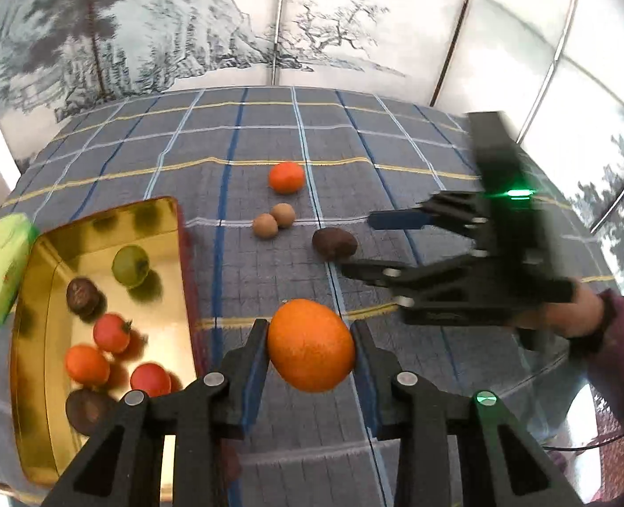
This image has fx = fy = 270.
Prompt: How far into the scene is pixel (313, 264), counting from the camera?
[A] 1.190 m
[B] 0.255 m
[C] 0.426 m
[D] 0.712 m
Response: [B]

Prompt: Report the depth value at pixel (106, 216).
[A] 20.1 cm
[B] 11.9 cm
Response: [A]

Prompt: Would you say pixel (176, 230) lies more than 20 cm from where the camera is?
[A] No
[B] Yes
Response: [B]

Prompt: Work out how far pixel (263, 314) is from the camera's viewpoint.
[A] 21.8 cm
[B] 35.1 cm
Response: [A]

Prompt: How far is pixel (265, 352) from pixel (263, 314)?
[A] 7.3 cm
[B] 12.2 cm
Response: [B]

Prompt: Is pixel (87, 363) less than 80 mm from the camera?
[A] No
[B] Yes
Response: [A]

